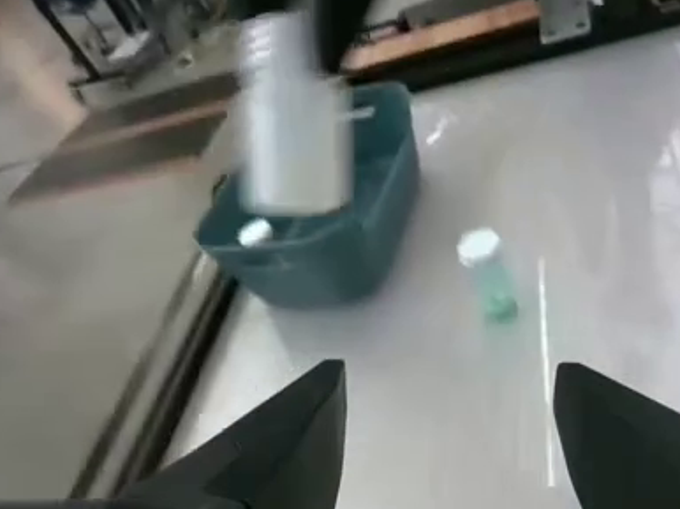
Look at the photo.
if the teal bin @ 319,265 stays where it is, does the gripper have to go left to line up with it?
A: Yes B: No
A
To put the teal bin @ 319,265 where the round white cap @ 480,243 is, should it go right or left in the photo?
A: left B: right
B
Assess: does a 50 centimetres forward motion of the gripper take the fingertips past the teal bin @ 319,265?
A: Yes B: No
A
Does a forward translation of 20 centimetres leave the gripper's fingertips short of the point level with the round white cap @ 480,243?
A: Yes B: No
A
